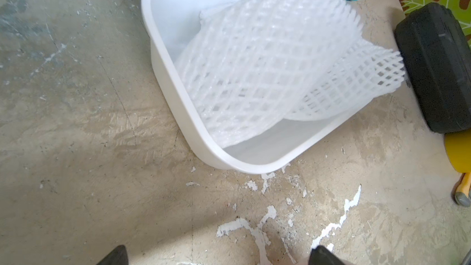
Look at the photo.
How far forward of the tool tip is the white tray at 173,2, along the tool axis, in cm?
12.9
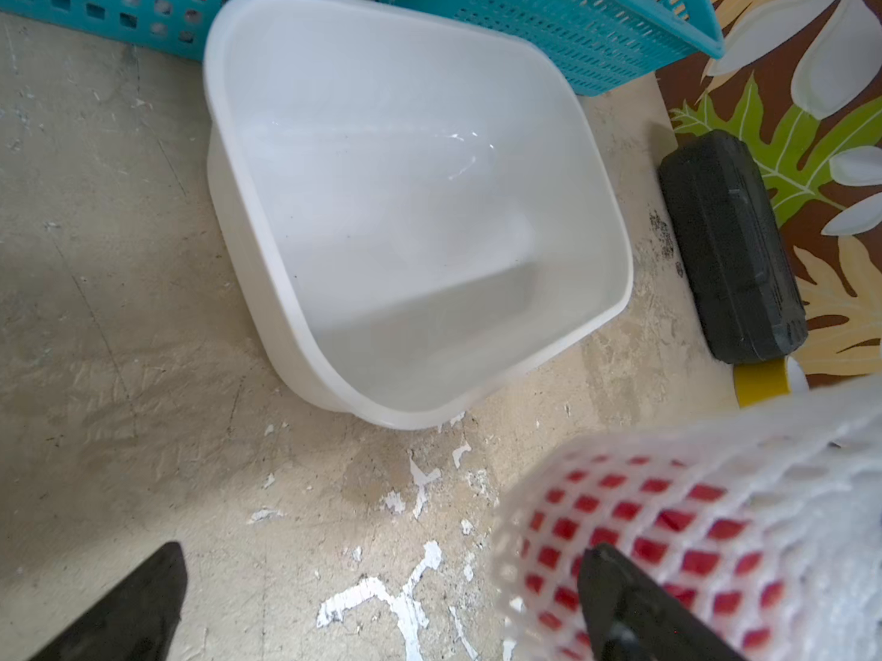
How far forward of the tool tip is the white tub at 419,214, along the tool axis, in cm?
19.5
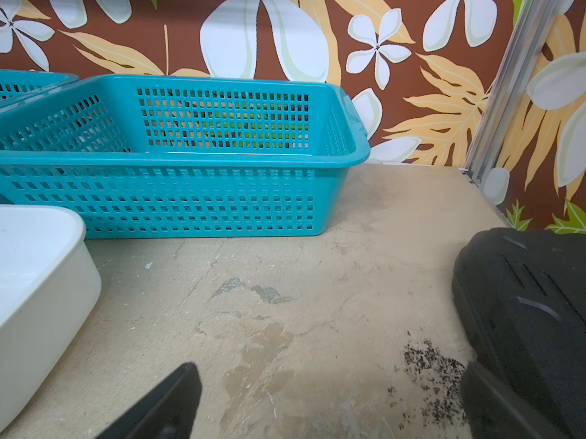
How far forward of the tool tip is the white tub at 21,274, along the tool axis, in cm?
12.4
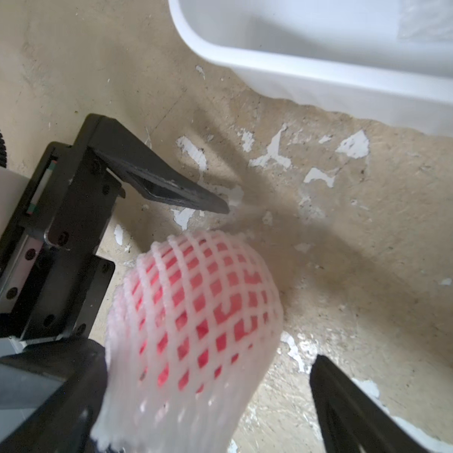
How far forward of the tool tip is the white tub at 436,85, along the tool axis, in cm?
1.8
